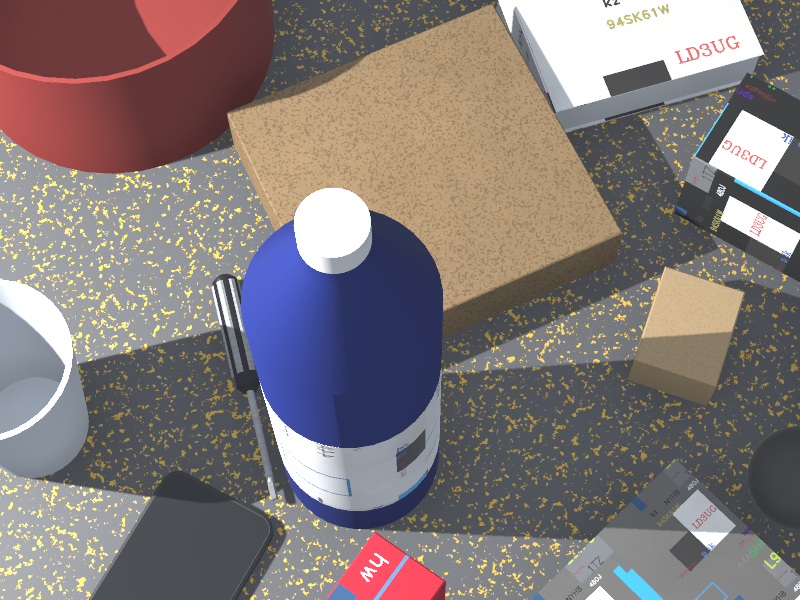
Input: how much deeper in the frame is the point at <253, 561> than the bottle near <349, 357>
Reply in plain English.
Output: Seen from the camera, the point at <253, 561> lies further off than the bottle near <349, 357> by about 21.5 centimetres.
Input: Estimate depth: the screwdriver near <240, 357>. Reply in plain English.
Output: The estimated depth of the screwdriver near <240, 357> from the camera is 92.0 centimetres.
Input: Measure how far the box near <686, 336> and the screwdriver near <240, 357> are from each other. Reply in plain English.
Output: Going straight from the box near <686, 336> to the screwdriver near <240, 357> covers 25.2 centimetres.
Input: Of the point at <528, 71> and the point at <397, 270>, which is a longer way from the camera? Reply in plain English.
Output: Between the point at <397, 270> and the point at <528, 71>, the one that lies farther from the camera is the point at <528, 71>.
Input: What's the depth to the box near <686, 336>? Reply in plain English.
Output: The scene depth at the box near <686, 336> is 90.0 centimetres.
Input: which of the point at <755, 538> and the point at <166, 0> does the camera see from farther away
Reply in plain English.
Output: Of the point at <755, 538> and the point at <166, 0>, the one sitting further away is the point at <166, 0>.
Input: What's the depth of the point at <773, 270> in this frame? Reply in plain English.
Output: The distance between the camera and the point at <773, 270> comes out to 95.2 centimetres.
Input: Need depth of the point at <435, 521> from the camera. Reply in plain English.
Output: The distance between the camera and the point at <435, 521> comes out to 89.8 centimetres.
